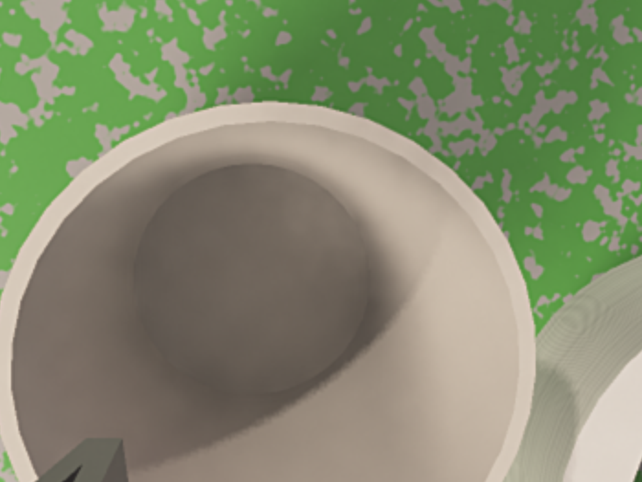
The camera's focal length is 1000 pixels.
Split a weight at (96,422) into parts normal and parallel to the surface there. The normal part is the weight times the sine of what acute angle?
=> around 9°
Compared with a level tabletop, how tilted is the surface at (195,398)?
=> around 80°
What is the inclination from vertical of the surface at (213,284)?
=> around 90°
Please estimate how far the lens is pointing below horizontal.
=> around 79°
